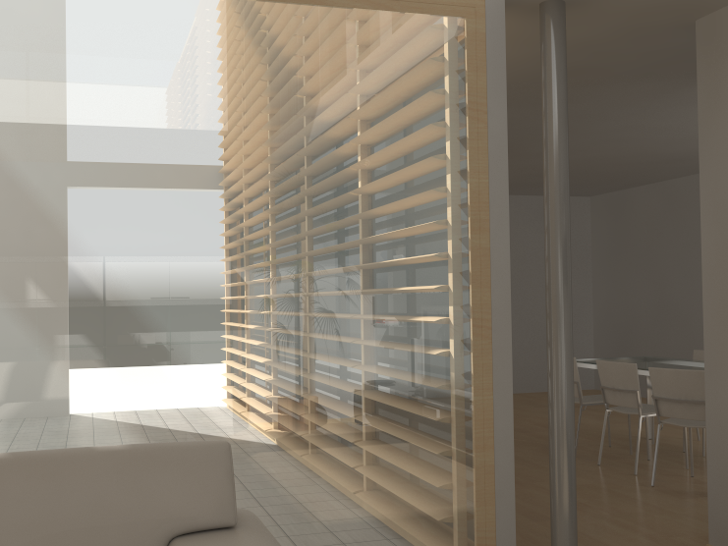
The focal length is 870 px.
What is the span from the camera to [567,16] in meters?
4.37

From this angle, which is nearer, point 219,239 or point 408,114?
point 219,239

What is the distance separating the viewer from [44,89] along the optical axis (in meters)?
3.47

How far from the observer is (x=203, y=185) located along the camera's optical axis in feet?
12.0

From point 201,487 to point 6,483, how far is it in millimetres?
585

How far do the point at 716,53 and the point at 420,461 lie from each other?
2473 millimetres

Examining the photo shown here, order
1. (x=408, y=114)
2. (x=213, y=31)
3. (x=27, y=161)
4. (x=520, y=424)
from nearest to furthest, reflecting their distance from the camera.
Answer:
(x=27, y=161)
(x=213, y=31)
(x=408, y=114)
(x=520, y=424)

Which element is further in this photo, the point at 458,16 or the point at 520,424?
the point at 520,424

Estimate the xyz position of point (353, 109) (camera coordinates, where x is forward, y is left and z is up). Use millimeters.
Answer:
(3864, 48, 724)

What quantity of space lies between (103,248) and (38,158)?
0.44 meters

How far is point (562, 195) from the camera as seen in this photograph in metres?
4.10

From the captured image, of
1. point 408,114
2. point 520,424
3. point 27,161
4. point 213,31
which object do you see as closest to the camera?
point 27,161

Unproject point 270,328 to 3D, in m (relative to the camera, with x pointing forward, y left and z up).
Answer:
(3.72, 0.40, -0.24)

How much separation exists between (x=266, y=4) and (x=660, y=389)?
3.80 metres

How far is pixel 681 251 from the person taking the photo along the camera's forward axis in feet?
34.3

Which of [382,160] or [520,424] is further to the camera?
[520,424]

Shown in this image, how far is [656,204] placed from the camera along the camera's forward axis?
429 inches

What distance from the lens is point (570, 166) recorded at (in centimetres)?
941

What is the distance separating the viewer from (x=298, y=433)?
374 cm

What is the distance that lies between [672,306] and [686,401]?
5.12m

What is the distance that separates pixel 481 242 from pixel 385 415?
2.99 ft

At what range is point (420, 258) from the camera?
3.94 meters

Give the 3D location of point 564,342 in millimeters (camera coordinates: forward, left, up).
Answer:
(4073, -933, -323)
